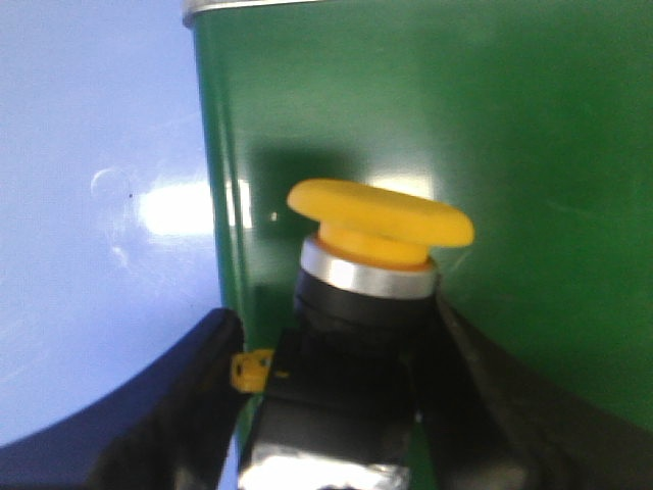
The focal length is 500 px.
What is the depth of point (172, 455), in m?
0.062
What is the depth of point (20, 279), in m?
0.173
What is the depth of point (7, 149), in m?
0.170
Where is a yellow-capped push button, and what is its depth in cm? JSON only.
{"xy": [374, 227], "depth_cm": 9.9}
